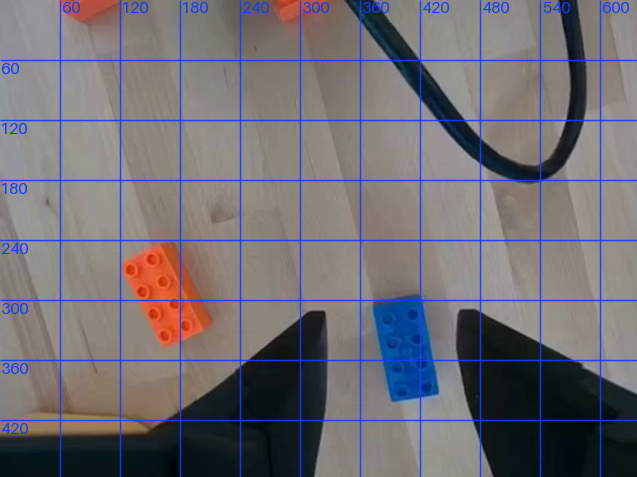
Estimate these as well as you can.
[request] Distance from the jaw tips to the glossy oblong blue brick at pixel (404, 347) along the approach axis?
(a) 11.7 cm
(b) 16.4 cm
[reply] (b)
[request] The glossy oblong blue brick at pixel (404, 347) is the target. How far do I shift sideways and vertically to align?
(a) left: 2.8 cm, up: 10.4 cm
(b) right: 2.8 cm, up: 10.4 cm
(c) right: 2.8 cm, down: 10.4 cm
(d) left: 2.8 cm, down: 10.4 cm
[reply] (c)
